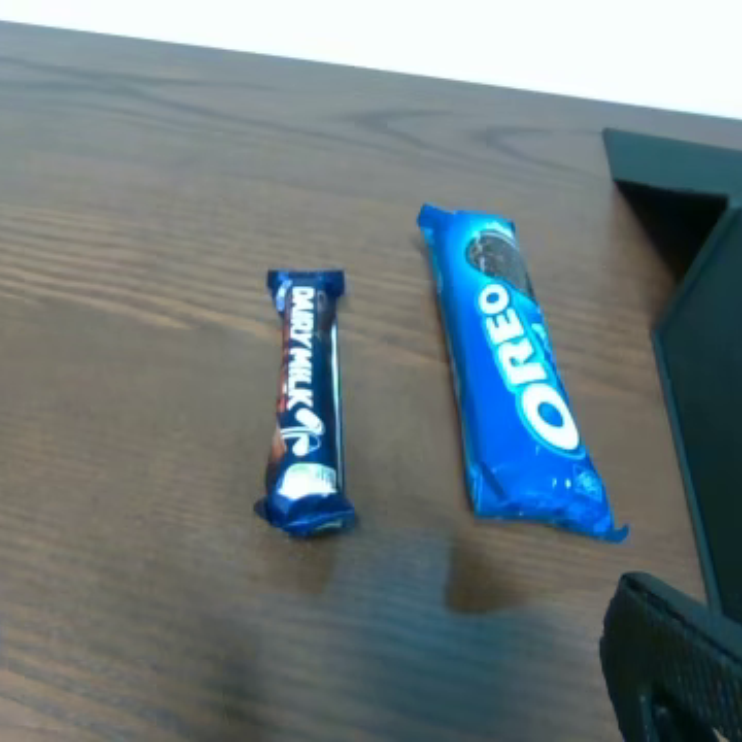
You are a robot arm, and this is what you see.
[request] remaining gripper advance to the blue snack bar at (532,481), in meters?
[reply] It's 0.128 m.
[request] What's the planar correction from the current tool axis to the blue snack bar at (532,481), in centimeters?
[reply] You'd move 8.6 cm right and 6.9 cm down.
